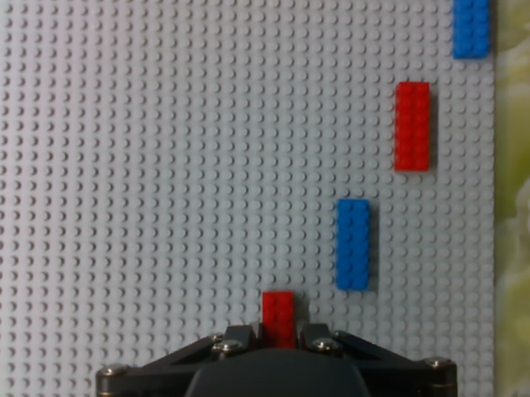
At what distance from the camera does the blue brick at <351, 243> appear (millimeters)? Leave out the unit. 260
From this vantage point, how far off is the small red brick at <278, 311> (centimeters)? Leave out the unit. 25.6
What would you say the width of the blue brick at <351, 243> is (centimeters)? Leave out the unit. 1.7
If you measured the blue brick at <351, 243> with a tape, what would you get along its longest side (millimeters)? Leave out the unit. 47
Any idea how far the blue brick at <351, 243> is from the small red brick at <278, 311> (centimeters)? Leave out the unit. 5.2
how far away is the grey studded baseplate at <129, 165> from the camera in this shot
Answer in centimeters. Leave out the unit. 26.5
